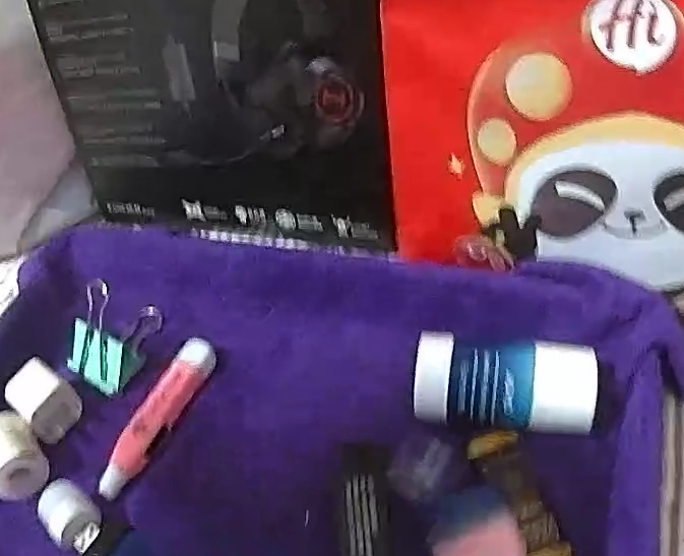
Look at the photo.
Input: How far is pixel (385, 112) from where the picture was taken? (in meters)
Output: 0.292m
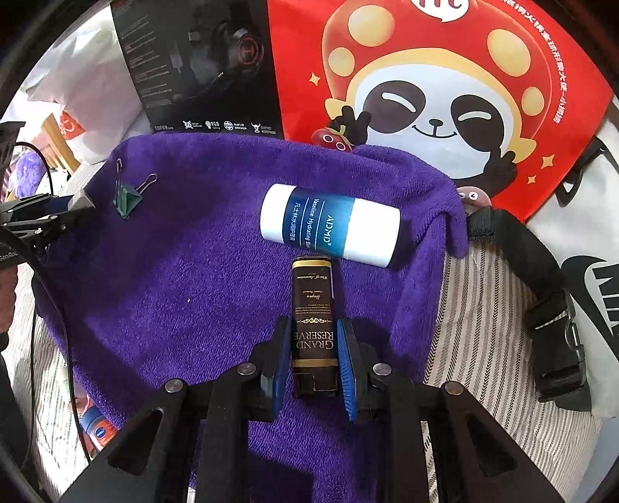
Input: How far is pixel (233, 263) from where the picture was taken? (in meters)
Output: 0.146m
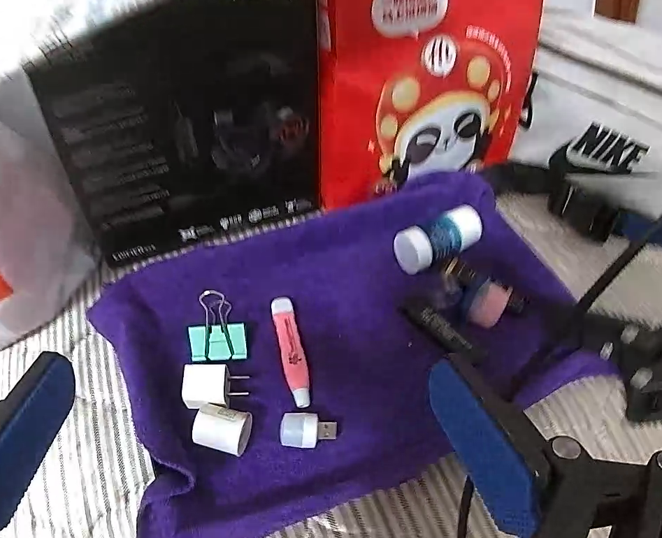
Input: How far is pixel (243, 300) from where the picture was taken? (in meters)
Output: 0.340m
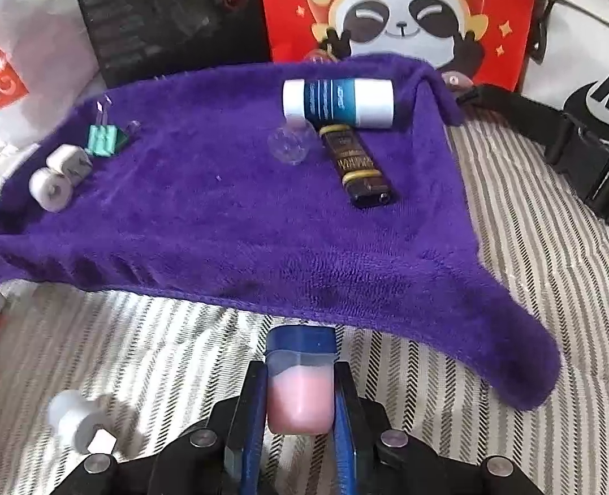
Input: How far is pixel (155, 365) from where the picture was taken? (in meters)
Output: 0.139m
